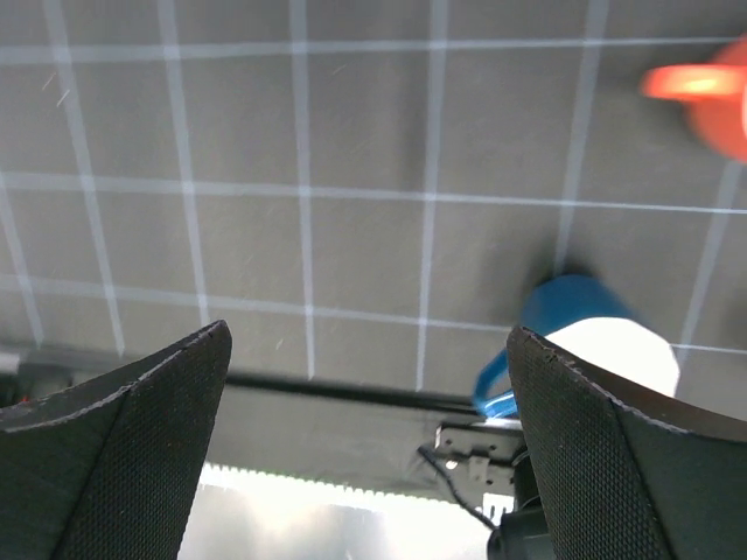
In standard pixel coordinates, does the orange cup at pixel (x=712, y=90) have a smaller x-coordinate than the dark blue mug at pixel (x=572, y=298)? Answer: no
Which would be the incorrect pick if the instruction was 'take the one on the left in this view', the dark blue mug at pixel (x=572, y=298) or the orange cup at pixel (x=712, y=90)? Answer: the orange cup
Scrolling through this picture from its upper end, which of the dark blue mug at pixel (x=572, y=298) or the orange cup at pixel (x=712, y=90) do you come across first? Answer: the orange cup
If fog creeps into the image from the top edge, which of the orange cup at pixel (x=712, y=90) or the dark blue mug at pixel (x=572, y=298) is swallowed first? Answer: the orange cup
